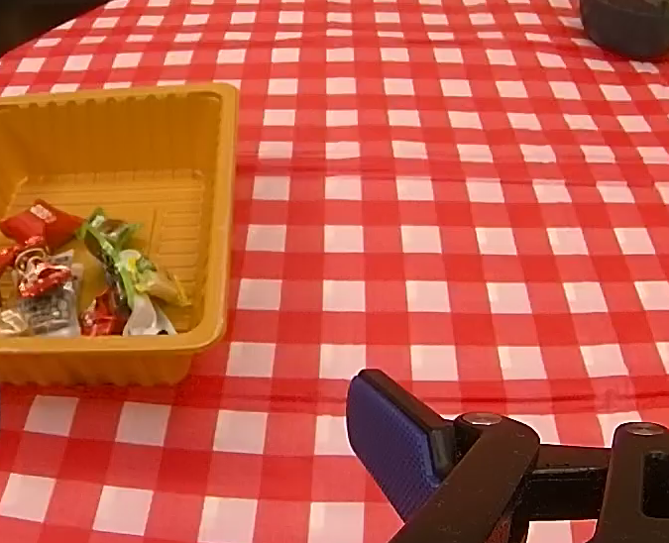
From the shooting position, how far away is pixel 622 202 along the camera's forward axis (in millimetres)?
565

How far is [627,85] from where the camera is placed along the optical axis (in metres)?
0.706

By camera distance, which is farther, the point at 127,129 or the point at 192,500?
the point at 127,129

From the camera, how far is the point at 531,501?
9.5 centimetres

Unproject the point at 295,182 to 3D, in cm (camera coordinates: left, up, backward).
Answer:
(3.0, 7.0, -58.1)

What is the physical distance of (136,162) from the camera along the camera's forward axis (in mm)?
582

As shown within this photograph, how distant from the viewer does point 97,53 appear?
751 millimetres

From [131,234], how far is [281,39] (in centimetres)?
34.1

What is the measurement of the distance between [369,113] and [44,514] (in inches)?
17.52

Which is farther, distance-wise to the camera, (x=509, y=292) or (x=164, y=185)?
(x=164, y=185)

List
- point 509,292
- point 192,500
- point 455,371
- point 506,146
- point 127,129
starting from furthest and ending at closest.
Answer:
point 506,146, point 127,129, point 509,292, point 455,371, point 192,500

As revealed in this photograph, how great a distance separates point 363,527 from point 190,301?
0.194m

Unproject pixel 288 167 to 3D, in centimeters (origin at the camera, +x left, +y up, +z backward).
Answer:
(3.6, 8.4, -59.6)

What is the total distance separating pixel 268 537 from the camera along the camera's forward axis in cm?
36.3

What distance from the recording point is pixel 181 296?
47.7 centimetres

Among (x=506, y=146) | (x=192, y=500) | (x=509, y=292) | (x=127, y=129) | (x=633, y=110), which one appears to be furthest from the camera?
(x=633, y=110)

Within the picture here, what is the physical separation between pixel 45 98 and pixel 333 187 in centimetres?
24.4

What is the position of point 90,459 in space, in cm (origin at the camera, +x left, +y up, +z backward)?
(13.2, -10.8, -39.0)

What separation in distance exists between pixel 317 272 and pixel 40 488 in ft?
0.765

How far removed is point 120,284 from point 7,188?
0.586ft

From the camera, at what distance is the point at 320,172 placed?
0.590m

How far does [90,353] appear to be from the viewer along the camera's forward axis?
0.367 meters

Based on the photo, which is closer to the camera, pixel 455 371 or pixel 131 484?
pixel 131 484
